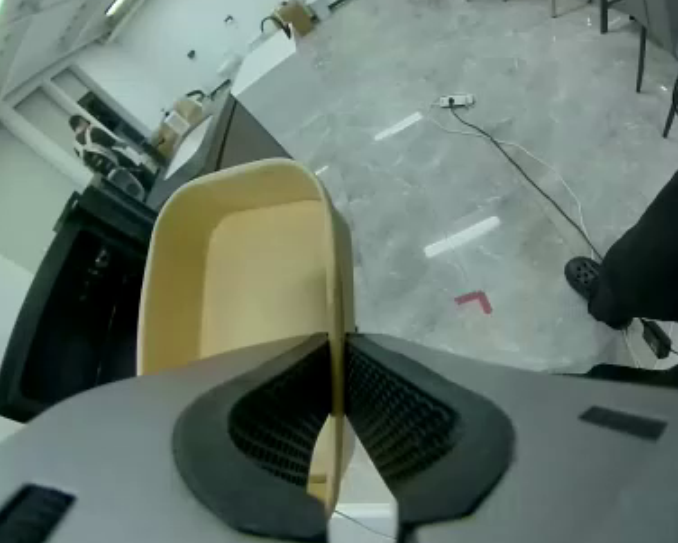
(1) Say which is more distant from the camera: the pale-yellow rectangular plastic container at 229,280 or the surface at 384,154.
Solution: surface at 384,154
(2) quick check: the surface at 320,161 or the surface at 356,211 closer to cam?
Solution: surface at 356,211
(3) I'd like to know the distance between the surface at 320,161 and the pale-yellow rectangular plastic container at 229,280. Give it in meters. Round it. Digits only.
Solution: 1.8
(4) From where this photo was taken, how far away is the surface at 482,215 in meters? Round it. Digits only.
Solution: 1.1
(5) From the surface at 231,114, how far is the surface at 484,103 in meters? Round it. Digits only.
Solution: 1.5
(6) How far does the camera sit from the surface at 231,114 in meters? Round it. Digits only.
Solution: 1.3
(7) What's nearer the camera in this picture, the surface at 484,103 or the surface at 311,44?
Solution: surface at 484,103
(8) How far is the surface at 356,211 located from the surface at 311,44 in meters? Round it. Digits only.
Solution: 3.5
